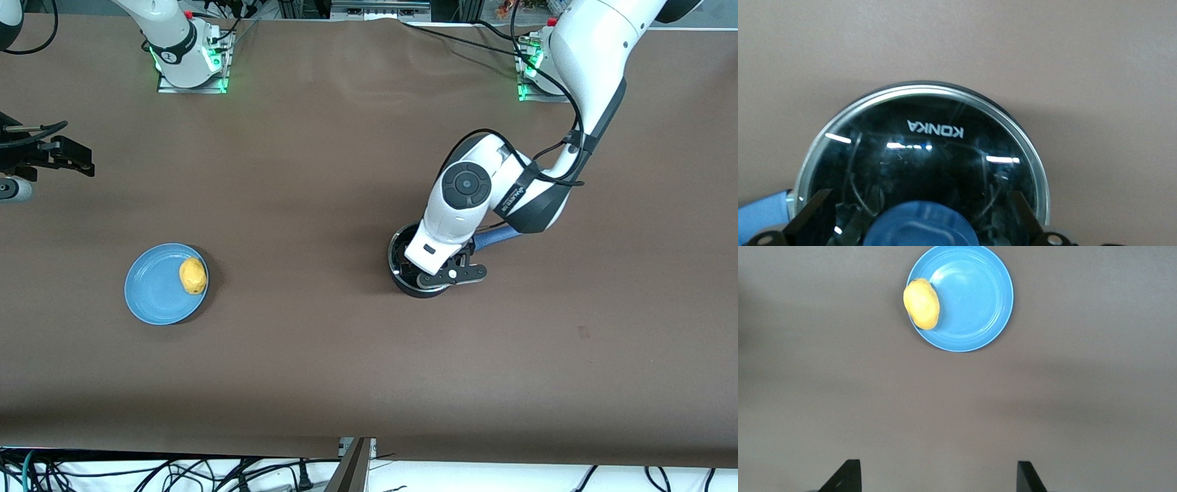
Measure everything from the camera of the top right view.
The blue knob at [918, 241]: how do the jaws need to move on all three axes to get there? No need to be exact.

left by 0 centimetres, then down by 2 centimetres, then back by 2 centimetres

